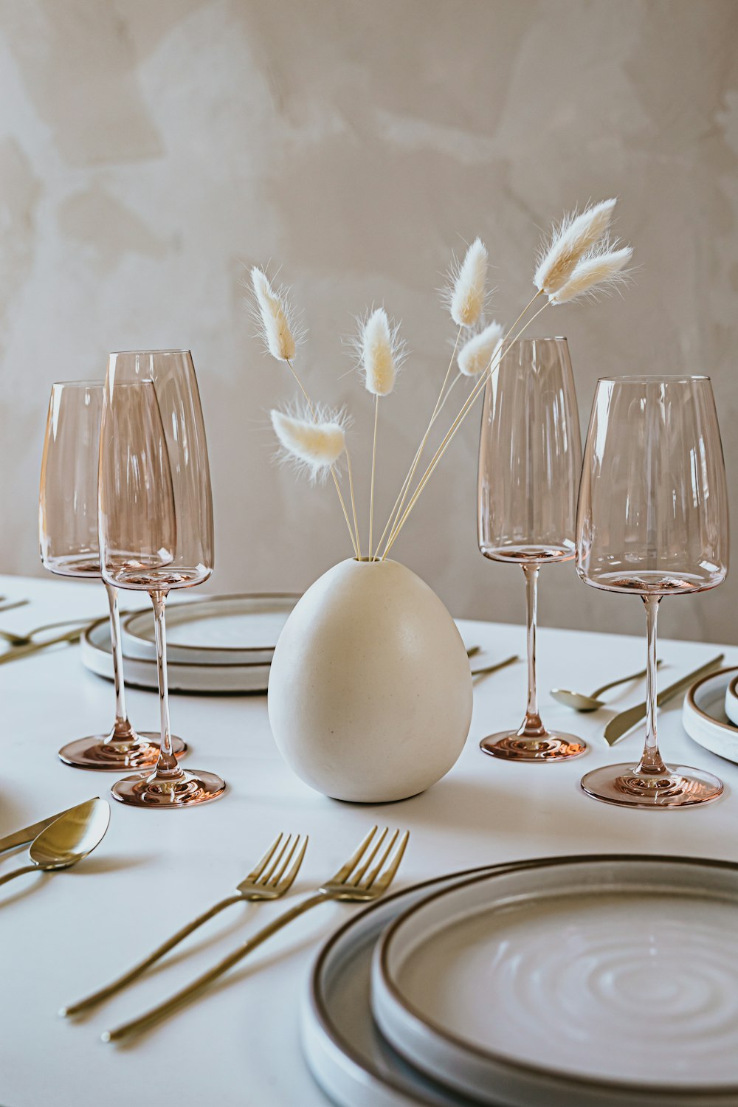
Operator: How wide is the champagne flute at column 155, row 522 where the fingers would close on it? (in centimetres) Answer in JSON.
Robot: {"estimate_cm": 5.7}
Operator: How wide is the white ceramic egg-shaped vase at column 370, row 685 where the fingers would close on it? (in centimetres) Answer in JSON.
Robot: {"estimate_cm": 10.1}
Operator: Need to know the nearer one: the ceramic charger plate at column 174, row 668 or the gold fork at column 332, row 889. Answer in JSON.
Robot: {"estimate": "gold fork"}
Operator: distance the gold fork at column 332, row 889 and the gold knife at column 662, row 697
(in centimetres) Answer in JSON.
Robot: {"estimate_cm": 33.6}
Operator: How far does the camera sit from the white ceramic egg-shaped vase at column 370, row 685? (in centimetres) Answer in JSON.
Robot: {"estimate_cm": 85.4}
